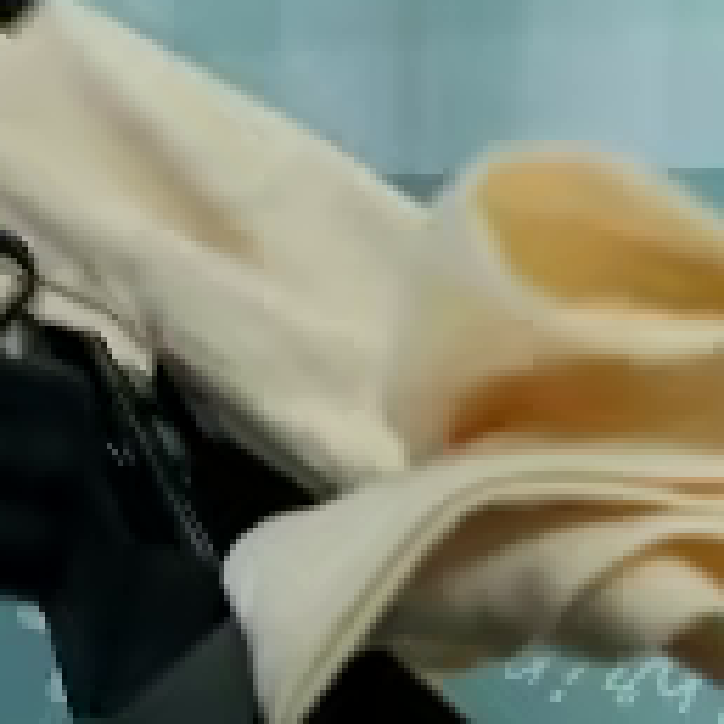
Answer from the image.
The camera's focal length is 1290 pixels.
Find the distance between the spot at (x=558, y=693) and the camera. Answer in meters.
0.389 m
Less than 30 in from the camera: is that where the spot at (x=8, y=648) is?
yes
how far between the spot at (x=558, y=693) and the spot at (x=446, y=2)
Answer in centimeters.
21.3 cm
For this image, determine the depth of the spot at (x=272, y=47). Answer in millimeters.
419 mm
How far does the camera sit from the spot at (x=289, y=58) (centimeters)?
41.7 cm
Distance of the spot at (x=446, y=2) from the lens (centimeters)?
40.0 cm
